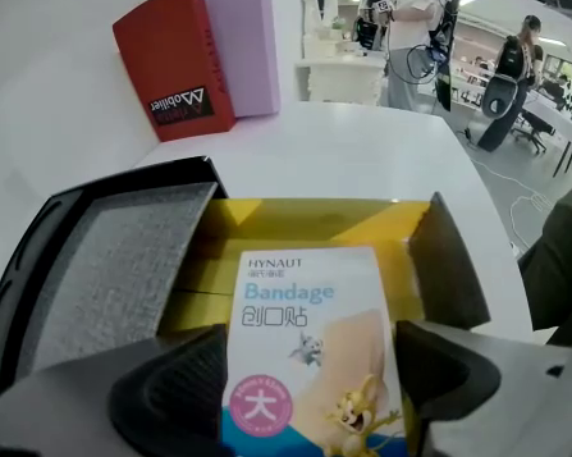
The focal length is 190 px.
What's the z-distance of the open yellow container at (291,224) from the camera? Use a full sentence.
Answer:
From where the picture was taken, the open yellow container at (291,224) is about 13.9 centimetres away.
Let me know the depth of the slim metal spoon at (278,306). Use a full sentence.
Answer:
I don't see a slim metal spoon.
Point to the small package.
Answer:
(307,306)
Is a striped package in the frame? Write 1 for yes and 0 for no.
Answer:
0
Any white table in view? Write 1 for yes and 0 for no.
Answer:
1
